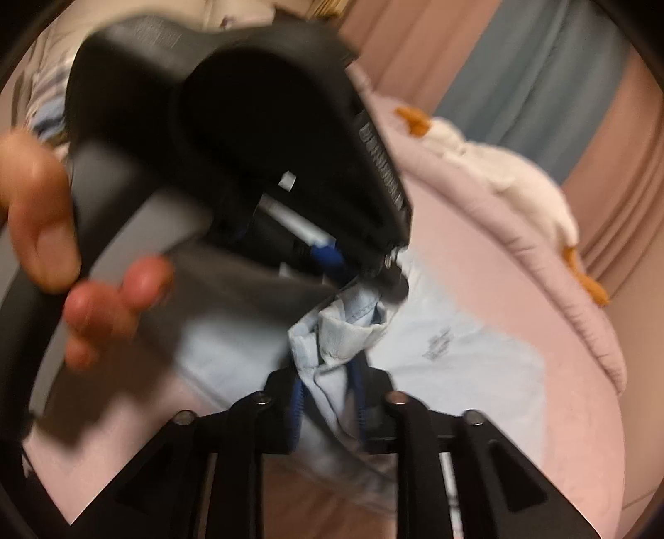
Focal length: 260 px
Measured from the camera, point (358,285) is 126 millimetres away.
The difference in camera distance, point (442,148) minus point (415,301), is 428 millimetres.
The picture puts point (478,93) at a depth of 924 millimetres.
